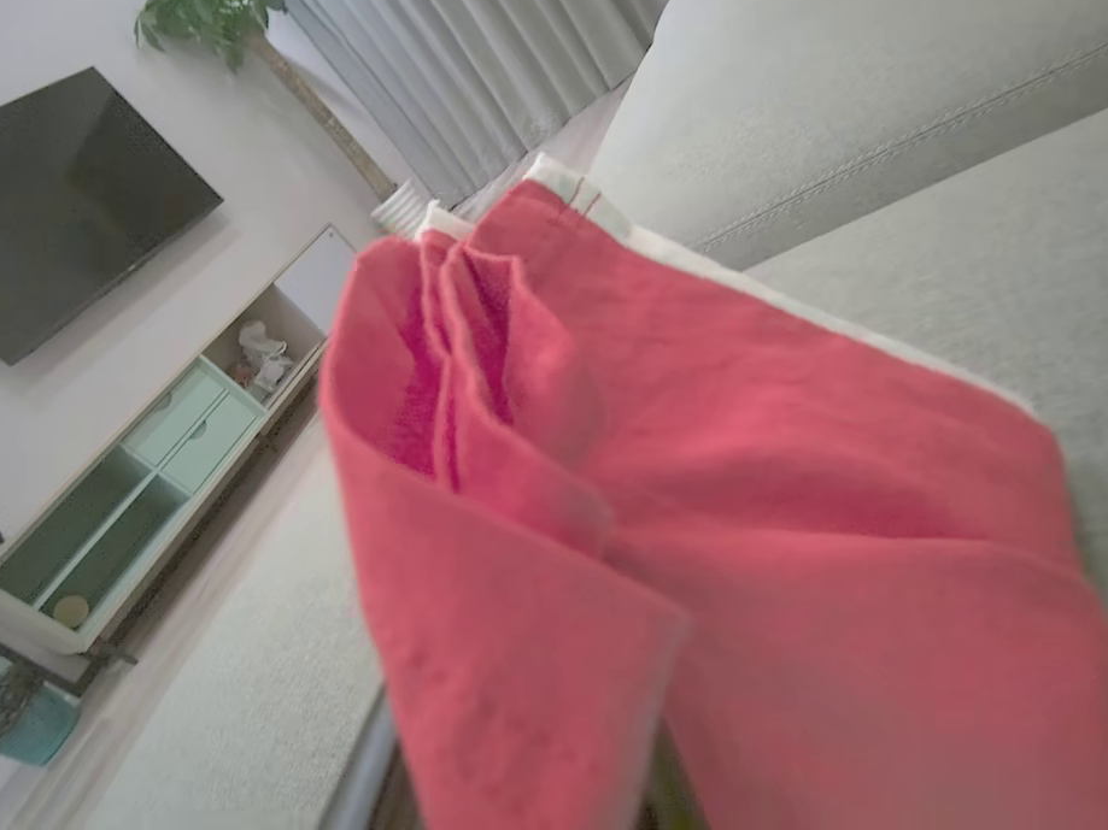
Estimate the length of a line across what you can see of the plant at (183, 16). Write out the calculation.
Real size ≈ 59.8 cm
Opposite edges: (138, 16), (268, 16)
Size in pixels = 268 - 138 = 130 px
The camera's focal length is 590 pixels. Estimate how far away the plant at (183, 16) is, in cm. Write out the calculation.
Depth = focal length * real size / size in pixels = 590 * 59.8 / 130 = 271.4 cm
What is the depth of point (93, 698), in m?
1.815
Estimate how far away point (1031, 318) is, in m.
0.176
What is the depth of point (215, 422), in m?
2.198
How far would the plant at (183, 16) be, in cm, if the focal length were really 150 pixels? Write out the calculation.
Depth = focal length * real size / size in pixels = 150 * 59.8 / 130 = 69.0 cm
